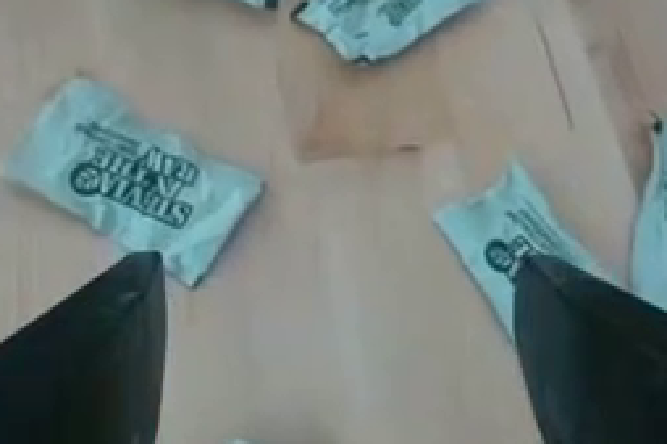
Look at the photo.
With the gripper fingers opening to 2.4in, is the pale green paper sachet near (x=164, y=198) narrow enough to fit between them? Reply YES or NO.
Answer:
YES
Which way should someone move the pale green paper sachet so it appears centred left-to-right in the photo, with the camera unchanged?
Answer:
right
